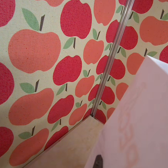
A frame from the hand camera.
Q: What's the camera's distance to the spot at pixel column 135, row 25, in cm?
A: Approximately 75.4 centimetres.
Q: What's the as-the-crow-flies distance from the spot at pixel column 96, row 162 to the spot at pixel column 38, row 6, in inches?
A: approx 16.5 inches
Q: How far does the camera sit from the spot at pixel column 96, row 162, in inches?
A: 3.2 inches, roughly.
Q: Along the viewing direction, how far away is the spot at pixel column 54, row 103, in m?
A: It's about 0.618 metres away.
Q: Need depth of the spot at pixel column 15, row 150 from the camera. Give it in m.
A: 0.532 metres, roughly.
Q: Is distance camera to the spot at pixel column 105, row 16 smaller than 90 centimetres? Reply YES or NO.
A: YES
